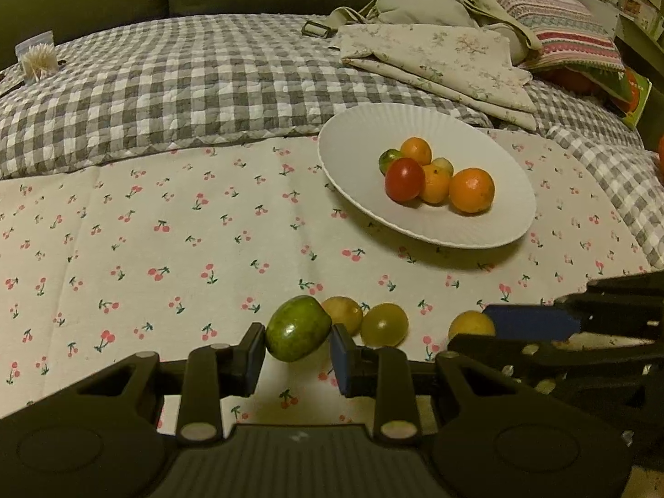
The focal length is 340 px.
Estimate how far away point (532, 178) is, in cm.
33.4
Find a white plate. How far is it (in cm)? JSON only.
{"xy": [352, 141], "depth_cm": 31.5}
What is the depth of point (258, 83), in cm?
34.7
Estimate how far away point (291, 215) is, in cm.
28.0
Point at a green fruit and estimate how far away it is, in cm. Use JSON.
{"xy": [298, 326], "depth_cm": 14.2}
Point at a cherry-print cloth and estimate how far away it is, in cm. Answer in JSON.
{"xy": [75, 272], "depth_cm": 23.8}
